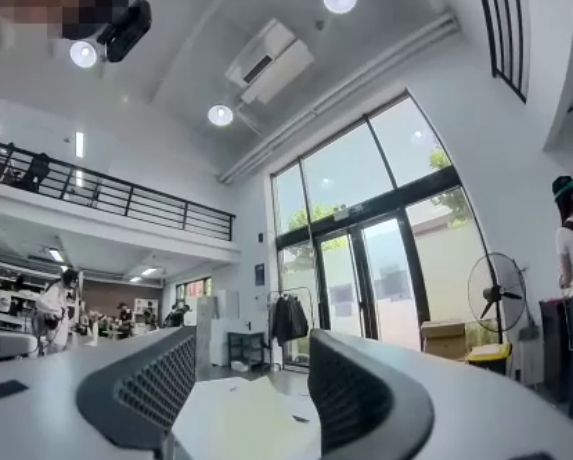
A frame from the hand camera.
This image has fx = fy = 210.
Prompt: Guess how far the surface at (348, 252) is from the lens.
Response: 331 cm.

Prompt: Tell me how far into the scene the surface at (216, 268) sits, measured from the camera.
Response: 521 cm.

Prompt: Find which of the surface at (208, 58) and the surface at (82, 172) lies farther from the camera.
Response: The surface at (208, 58).

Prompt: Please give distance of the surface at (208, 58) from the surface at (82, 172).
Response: 320 cm.

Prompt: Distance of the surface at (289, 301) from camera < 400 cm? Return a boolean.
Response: True

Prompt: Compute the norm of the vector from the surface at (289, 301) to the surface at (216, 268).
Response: 272 cm.

